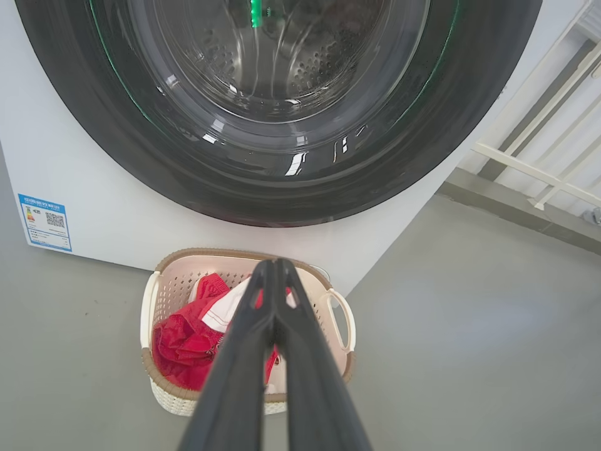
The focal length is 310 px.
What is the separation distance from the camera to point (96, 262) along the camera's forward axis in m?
0.485

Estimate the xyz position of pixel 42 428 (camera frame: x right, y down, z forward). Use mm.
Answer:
(-302, 240, 306)

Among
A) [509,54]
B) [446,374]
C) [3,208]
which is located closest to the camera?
[509,54]

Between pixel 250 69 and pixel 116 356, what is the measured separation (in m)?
0.440

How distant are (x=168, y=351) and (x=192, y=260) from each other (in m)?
0.133

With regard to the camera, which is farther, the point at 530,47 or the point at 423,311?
the point at 423,311

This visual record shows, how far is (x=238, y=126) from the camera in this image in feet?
1.333

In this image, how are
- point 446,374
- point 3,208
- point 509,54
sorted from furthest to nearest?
point 446,374 > point 3,208 > point 509,54

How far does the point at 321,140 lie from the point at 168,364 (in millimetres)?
372

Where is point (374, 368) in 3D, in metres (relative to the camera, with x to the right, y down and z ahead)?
(0.149, 0.288, 0.608)

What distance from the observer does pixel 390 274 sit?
87.3 cm

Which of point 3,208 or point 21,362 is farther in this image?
point 3,208

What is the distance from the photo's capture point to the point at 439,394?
639mm

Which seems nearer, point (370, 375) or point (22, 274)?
point (22, 274)

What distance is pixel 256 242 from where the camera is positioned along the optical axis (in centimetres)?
50.8

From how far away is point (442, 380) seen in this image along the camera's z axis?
0.674 meters

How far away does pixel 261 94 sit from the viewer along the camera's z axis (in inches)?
16.16

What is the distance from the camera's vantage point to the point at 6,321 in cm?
36.1

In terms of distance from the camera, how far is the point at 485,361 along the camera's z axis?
0.786 metres

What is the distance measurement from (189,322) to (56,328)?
19.3 centimetres

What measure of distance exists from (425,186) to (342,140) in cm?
13.7

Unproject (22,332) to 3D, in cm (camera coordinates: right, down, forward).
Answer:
(-37.8, 14.5, 36.3)

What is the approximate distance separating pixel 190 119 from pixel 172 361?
0.323 m
